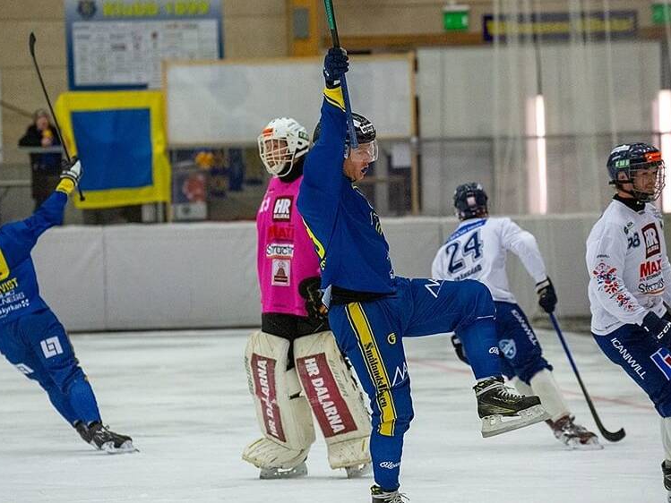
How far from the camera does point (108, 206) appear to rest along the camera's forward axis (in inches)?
1326

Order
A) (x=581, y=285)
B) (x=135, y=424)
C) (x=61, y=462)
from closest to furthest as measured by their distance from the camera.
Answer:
(x=61, y=462) < (x=135, y=424) < (x=581, y=285)

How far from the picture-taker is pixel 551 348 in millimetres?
27978

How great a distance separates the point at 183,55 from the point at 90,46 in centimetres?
130

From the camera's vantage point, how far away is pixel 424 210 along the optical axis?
109 ft

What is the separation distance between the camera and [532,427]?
18.0m

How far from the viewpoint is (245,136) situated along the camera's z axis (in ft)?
111

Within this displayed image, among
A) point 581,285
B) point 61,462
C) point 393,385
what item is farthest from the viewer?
point 581,285

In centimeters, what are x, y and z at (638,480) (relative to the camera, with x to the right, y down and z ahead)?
(140, 106, 1394)

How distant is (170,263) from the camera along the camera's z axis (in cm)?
3352

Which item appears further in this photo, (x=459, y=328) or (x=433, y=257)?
(x=433, y=257)

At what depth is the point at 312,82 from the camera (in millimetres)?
33999

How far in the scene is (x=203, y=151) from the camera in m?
33.8

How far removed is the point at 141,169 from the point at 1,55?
322 inches

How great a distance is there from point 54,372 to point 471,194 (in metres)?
2.54

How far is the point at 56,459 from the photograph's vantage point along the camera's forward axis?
1623cm

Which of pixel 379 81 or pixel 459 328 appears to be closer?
pixel 459 328

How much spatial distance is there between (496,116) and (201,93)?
4030mm

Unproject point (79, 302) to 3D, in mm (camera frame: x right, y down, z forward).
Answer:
(-2841, 571, 33425)

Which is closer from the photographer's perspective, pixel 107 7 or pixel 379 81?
pixel 379 81

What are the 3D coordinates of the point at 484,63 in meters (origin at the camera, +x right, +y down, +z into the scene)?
(1.61, -2.04, 32.57)

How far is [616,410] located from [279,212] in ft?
18.2

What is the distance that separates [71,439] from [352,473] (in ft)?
12.4
